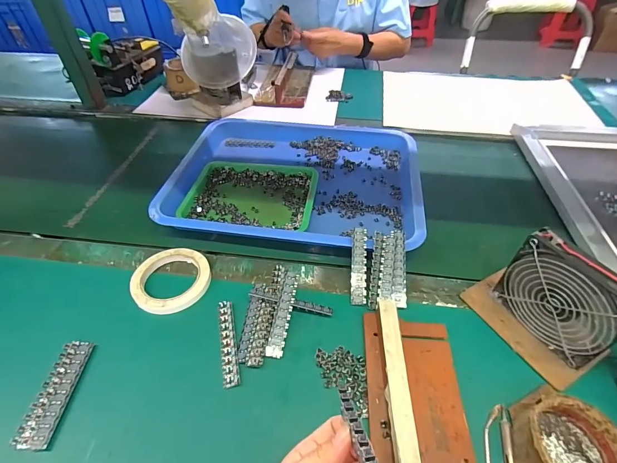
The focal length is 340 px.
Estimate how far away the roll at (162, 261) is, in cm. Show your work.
Endpoints: (129, 281), (210, 281)
Real size ≈ 11.4 cm
Apparent size = 210 − 129 = 81 px
Depth = focal length × real size / apparent size = 340 × 11.4 / 81 = 47.9 cm
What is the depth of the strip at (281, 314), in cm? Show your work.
Endpoints: (291, 271), (272, 358)
Real size ≈ 11.1 cm
Apparent size = √((291 − 272)² + (358 − 271)²) = 89 px
Depth = focal length × real size / apparent size = 340 × 11.1 / 89 = 42.4 cm
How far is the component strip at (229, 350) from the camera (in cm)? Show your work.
Endpoints: (224, 301), (232, 387)
Real size ≈ 10.6 cm
Apparent size = √((232 − 224)² + (387 − 301)²) = 86 px
Depth = focal length × real size / apparent size = 340 × 10.6 / 86 = 41.9 cm
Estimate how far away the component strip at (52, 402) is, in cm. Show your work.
Endpoints: (83, 341), (26, 450)
Real size ≈ 13.5 cm
Apparent size = √((83 − 26)² + (450 − 341)²) = 123 px
Depth = focal length × real size / apparent size = 340 × 13.5 / 123 = 37.3 cm
